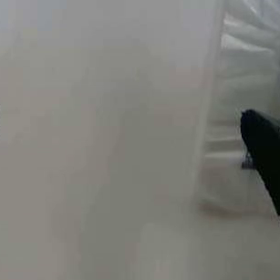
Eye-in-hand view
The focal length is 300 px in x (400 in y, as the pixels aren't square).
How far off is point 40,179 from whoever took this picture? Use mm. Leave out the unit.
490

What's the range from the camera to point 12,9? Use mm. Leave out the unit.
415

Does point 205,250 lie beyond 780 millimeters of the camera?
No.

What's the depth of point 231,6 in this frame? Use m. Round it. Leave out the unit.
0.43

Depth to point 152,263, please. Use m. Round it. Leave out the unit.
0.55

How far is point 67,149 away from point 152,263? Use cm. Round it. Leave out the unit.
22

